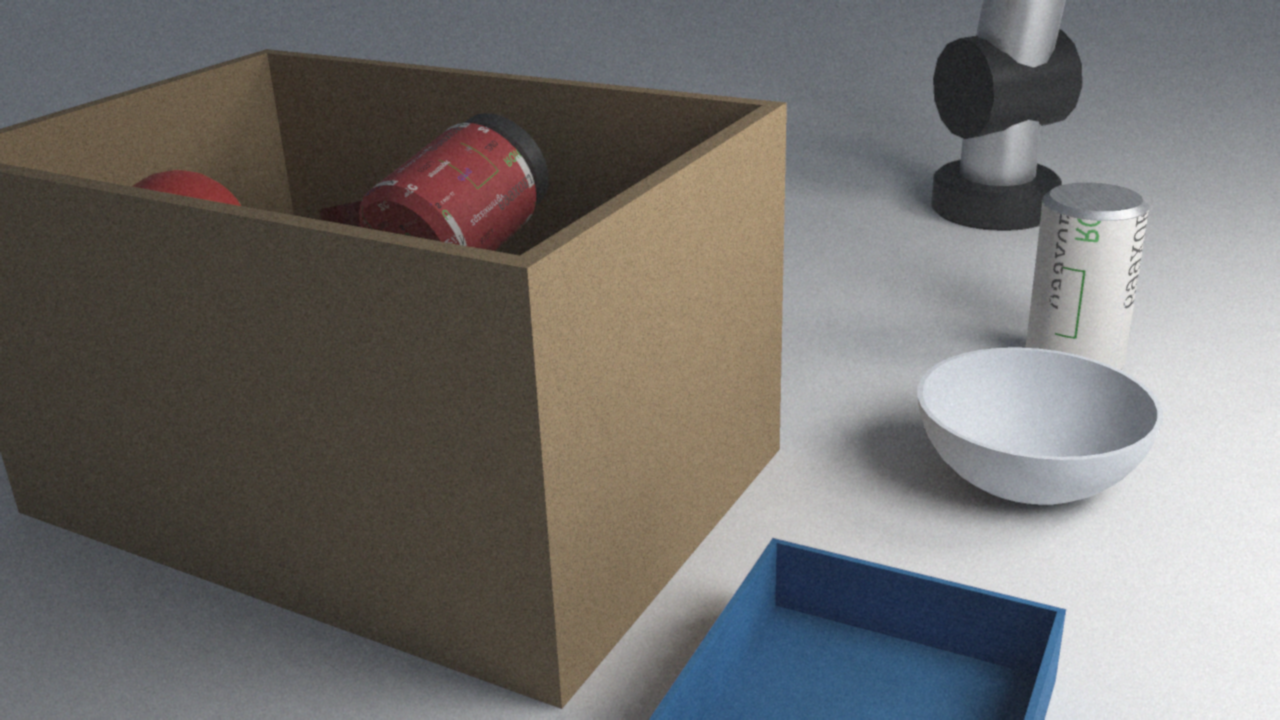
Q: Checking: how far is the can @ 1087,270 from my camera right now?
A: 809 mm.
Q: Checking: how far is the point at 911,111 from my camera right now?
A: 1460 mm.
Q: Checking: how far is the bowl @ 1037,422 from my camera right now?
A: 776 mm.
Q: Checking: how far is the jar @ 463,186 from my camera right now?
A: 663 mm.
